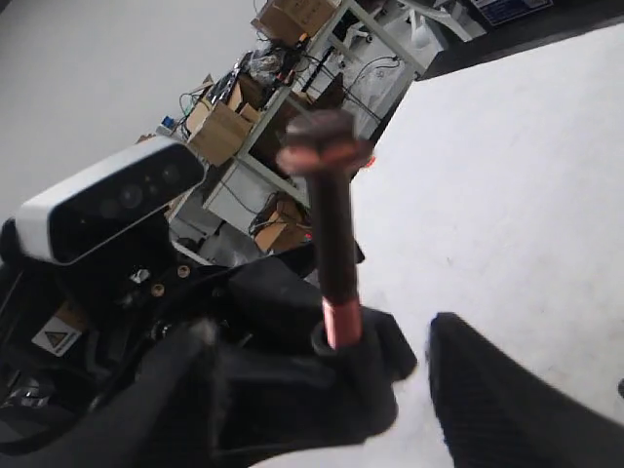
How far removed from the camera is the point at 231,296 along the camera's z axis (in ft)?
0.742

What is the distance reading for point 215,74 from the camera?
139.26 inches

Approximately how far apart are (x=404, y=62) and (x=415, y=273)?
2.085 metres

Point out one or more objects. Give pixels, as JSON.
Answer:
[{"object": "bolt", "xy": [331, 215]}]

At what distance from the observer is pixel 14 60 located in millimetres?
3260

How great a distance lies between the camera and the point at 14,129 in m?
3.325

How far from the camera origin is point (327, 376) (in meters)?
0.153

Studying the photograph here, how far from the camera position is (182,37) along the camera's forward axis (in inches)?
135.40

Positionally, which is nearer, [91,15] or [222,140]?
[222,140]

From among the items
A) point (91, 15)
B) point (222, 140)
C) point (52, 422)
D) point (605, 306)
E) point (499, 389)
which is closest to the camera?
point (499, 389)

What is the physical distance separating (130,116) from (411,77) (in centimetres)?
212.4

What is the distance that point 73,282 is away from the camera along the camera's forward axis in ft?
0.745

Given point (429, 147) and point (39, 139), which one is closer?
point (429, 147)

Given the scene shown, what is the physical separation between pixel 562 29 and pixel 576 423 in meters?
0.601

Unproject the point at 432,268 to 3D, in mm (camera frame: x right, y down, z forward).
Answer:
(116, 55, 479)

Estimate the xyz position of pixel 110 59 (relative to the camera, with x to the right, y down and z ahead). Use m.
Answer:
(-1.445, -1.079, 3.385)

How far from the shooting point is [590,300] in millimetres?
327

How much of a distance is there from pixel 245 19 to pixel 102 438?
3.736 meters
